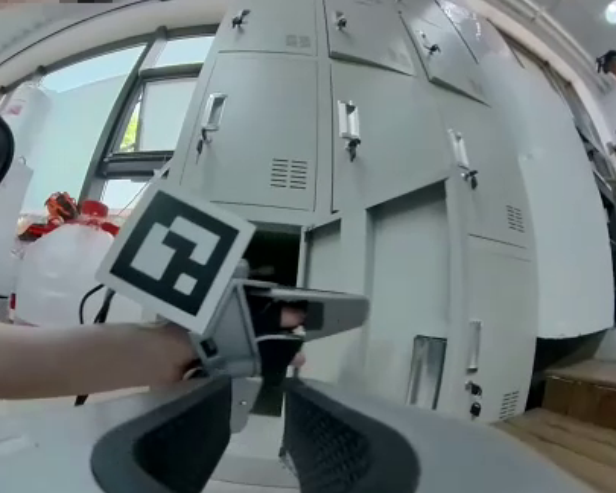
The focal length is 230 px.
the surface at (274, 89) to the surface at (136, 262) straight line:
20.7 inches
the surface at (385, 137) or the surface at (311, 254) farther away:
the surface at (385, 137)
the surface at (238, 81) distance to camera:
18.2 inches
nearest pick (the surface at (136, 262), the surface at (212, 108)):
the surface at (136, 262)
